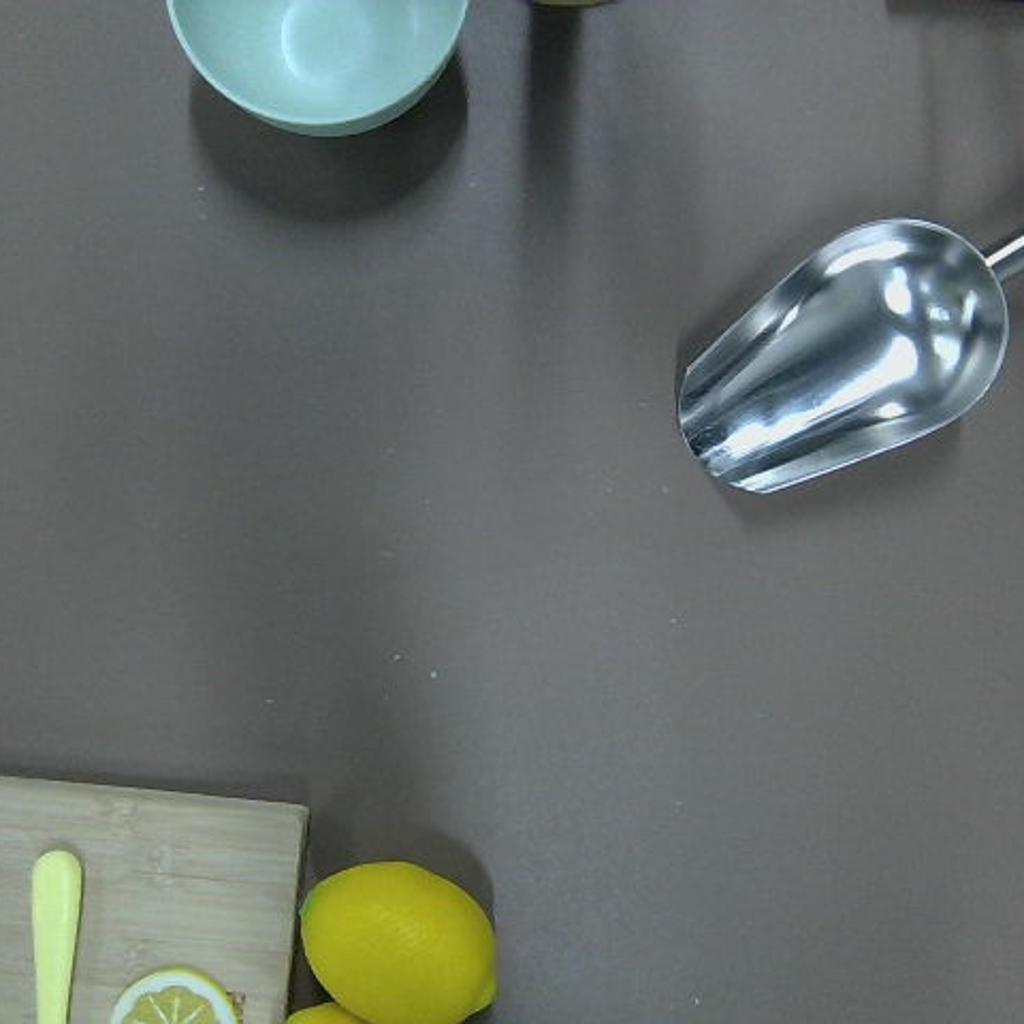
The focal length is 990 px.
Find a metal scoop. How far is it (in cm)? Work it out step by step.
Pixel: (875, 342)
Edge pixels: (901, 221), (976, 402)
Apparent size = √((976 − 901)² + (402 − 221)²) = 196 px
Real size ≈ 8.8 cm
Depth = focal length × real size ÷ apparent size = 990 × 8.8 ÷ 196 = 44.4 cm
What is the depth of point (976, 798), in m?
0.47
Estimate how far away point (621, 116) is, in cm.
48.5
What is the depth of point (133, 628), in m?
0.47
